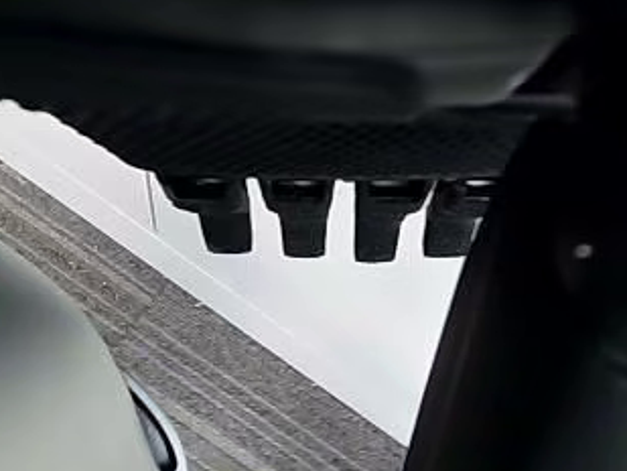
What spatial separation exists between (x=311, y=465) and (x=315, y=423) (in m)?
0.043

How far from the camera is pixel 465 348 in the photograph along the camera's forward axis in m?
0.047

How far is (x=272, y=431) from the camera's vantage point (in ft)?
1.905

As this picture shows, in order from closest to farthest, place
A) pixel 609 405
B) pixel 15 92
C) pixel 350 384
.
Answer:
pixel 609 405
pixel 15 92
pixel 350 384

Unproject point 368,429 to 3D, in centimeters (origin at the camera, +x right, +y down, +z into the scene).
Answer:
(5.6, 19.6, 59.5)

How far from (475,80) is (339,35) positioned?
0.47 inches

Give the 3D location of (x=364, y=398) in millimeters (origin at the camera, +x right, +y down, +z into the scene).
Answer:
(48, 152, 553)

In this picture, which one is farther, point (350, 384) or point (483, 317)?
point (350, 384)

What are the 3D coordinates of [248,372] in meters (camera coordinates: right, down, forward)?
(-0.065, 0.136, 0.598)

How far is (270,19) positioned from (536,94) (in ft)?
0.074

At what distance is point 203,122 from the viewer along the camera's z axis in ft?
0.225

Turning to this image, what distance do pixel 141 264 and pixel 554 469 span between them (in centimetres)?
61.1

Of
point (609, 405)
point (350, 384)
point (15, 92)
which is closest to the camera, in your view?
point (609, 405)

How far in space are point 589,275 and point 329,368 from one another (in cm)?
51.8

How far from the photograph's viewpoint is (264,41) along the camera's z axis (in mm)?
52

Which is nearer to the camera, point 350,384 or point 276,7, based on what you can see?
point 276,7

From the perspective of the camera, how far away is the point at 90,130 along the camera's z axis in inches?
2.86

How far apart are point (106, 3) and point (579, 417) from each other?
0.046m

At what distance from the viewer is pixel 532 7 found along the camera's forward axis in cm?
4.9

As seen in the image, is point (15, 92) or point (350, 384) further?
point (350, 384)

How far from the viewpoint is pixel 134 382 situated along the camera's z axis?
0.580 meters

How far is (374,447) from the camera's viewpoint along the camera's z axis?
588mm

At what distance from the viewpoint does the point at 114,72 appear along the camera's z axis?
5.6cm
